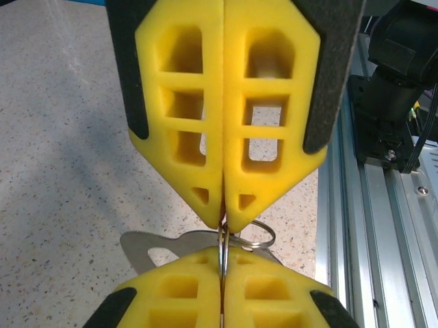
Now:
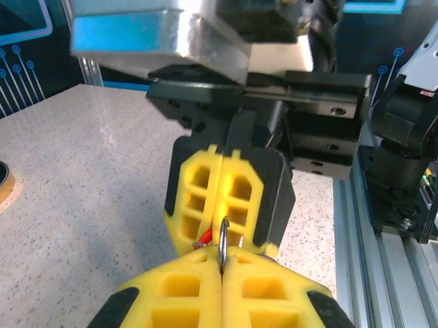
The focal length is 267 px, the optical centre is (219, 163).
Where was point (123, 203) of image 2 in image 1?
[93, 134]
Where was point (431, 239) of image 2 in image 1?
[413, 170]
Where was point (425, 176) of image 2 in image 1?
[413, 108]
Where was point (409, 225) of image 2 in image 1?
[393, 156]
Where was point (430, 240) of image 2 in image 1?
[411, 172]
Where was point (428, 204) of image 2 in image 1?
[413, 136]
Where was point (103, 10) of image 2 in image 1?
out of view
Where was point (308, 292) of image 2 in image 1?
on the gripper
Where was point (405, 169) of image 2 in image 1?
[397, 99]
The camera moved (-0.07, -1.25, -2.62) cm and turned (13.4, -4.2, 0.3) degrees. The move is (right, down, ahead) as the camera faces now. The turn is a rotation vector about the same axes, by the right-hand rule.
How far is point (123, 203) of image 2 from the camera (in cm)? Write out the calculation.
Same point in image 1: (93, 134)
Lens distortion: small
With the camera's turn undone = (93, 134) rotated by (-13.4, 4.2, -0.3) degrees = (116, 197)
Shift in x = 116 − 123 = -7 px, too small to triangulate
Estimated depth ≈ 36.7 cm
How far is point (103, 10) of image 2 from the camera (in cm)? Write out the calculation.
Same point in image 1: out of view, so can't triangulate
Estimated depth ≈ 6.6 cm
